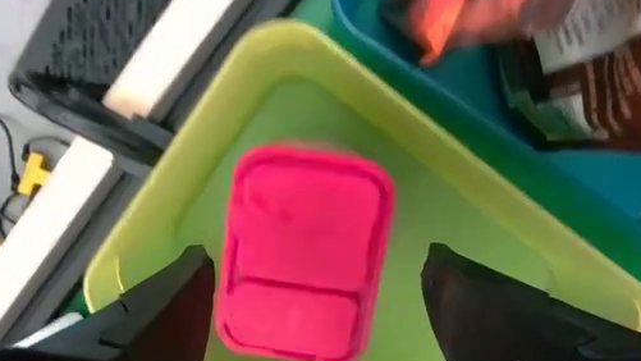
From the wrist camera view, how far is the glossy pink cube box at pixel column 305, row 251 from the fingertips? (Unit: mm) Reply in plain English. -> The Euclidean distance from the gripper fingertips to the glossy pink cube box at pixel column 305, row 251 is 10 millimeters.
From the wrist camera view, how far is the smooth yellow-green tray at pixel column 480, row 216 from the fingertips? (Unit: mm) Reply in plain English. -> The Euclidean distance from the gripper fingertips to the smooth yellow-green tray at pixel column 480, row 216 is 124 millimeters.
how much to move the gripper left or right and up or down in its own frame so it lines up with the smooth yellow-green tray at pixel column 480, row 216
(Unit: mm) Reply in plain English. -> The in-plane displacement from the gripper axis to the smooth yellow-green tray at pixel column 480, row 216 amounts to 86 millimeters right and 22 millimeters down.
